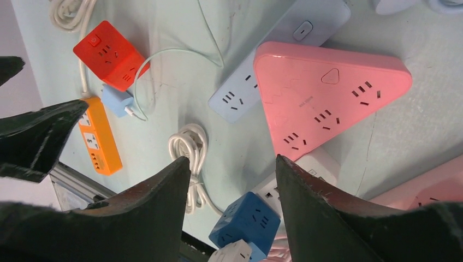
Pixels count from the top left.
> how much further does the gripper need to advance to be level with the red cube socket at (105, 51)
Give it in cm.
18.3 centimeters along the approach axis.
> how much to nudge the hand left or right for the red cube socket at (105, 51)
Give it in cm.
Roughly 16.2 centimeters left for the red cube socket at (105, 51).
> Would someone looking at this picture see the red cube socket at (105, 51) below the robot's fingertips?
No.
